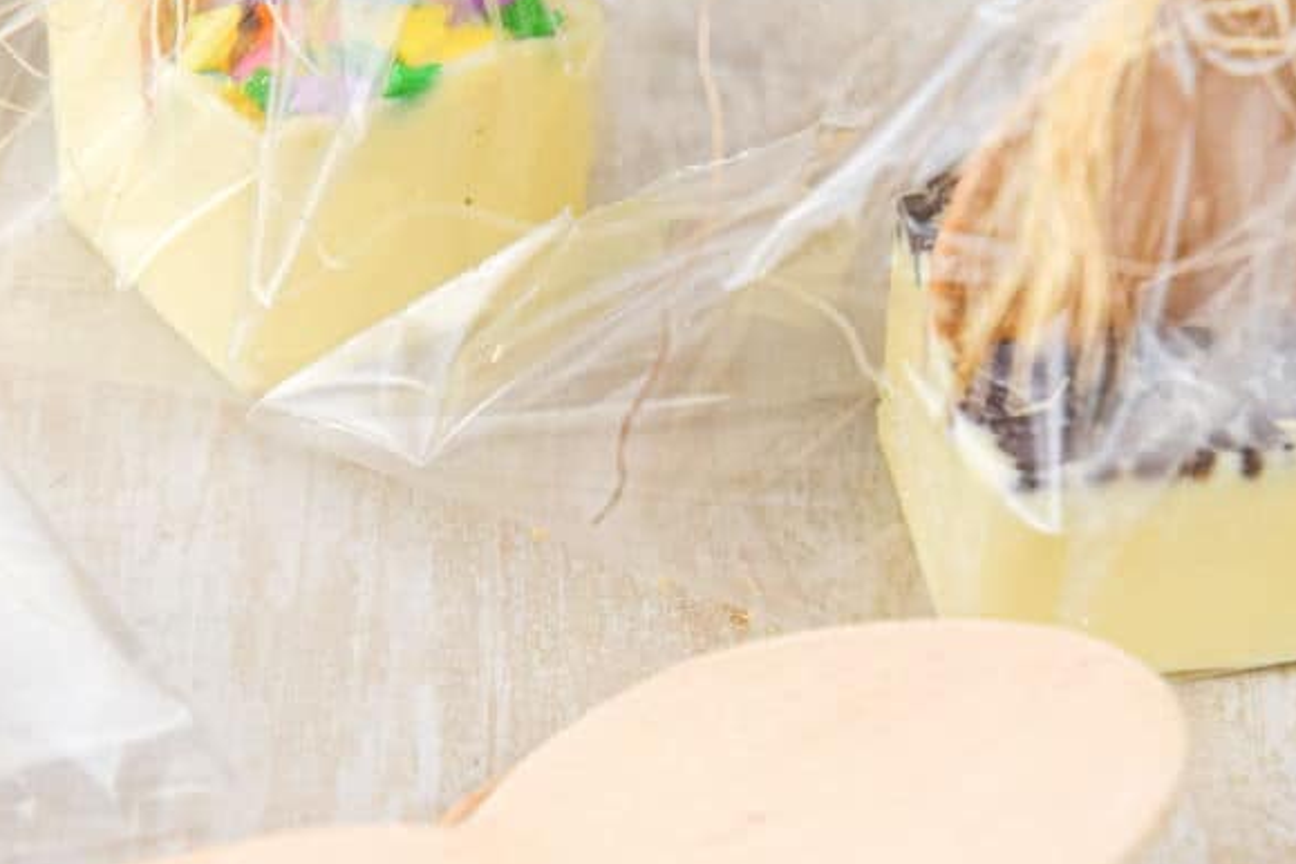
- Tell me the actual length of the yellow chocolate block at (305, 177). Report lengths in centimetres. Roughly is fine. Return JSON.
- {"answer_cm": 4}
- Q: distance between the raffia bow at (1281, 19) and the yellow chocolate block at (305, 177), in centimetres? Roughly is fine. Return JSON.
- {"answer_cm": 8}
